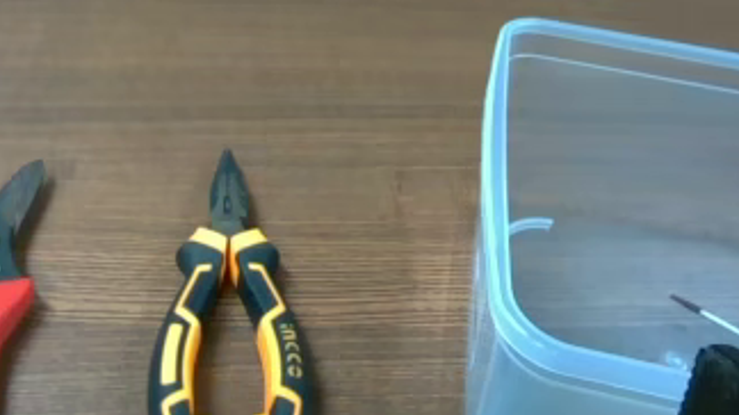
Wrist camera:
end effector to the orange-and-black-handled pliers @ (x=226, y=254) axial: 18.4 cm.
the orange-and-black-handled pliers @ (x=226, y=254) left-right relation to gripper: Left.
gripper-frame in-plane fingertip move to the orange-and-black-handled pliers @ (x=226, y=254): Left by 4.8 cm and down by 11.6 cm.
